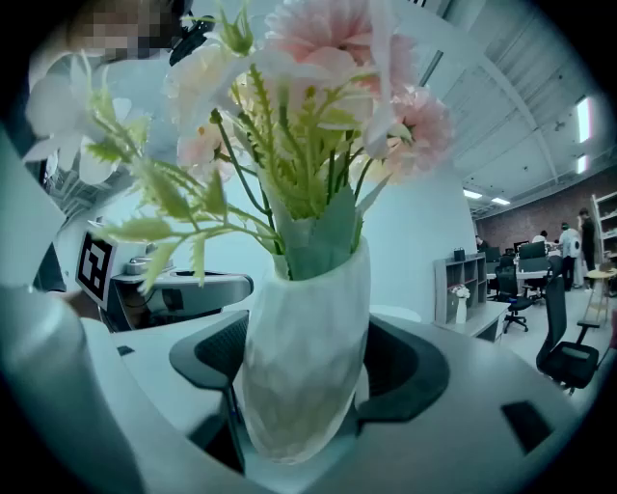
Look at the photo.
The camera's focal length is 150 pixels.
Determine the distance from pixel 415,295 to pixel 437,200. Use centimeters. 106.4 cm
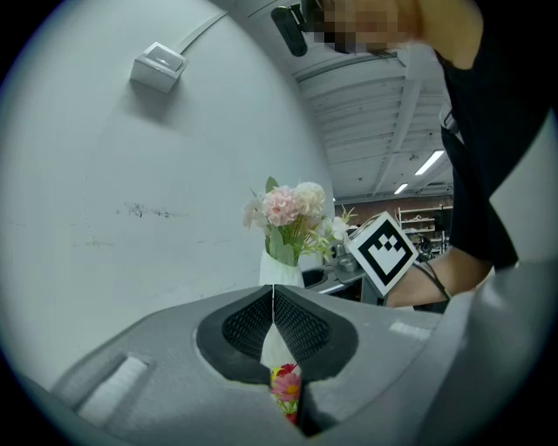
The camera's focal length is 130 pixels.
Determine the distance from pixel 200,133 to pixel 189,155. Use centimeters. 6.3 cm
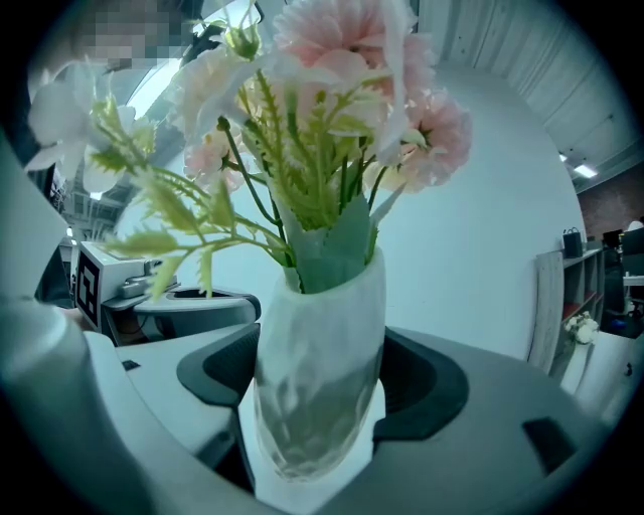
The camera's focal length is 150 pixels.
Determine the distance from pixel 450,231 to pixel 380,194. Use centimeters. 26.8 cm
